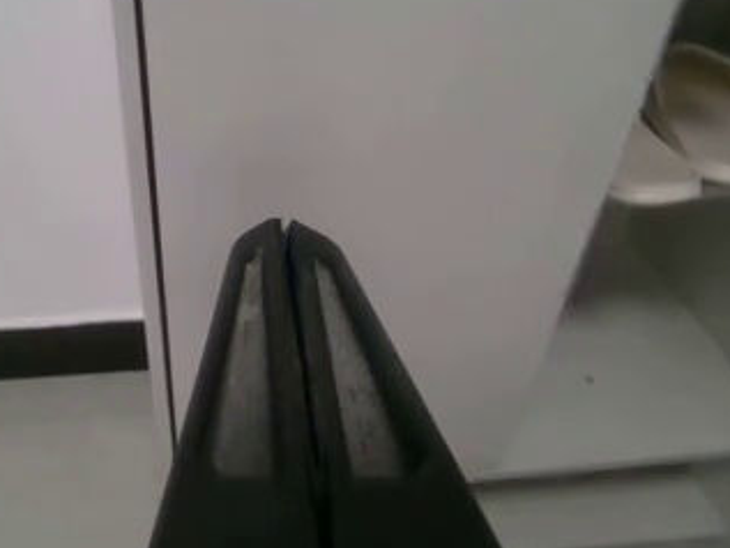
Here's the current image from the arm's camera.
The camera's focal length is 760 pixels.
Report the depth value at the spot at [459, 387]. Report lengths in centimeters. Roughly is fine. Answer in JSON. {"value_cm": 49}
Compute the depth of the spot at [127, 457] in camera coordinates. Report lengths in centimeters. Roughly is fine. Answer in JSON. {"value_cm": 69}
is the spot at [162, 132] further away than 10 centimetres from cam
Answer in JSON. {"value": true}
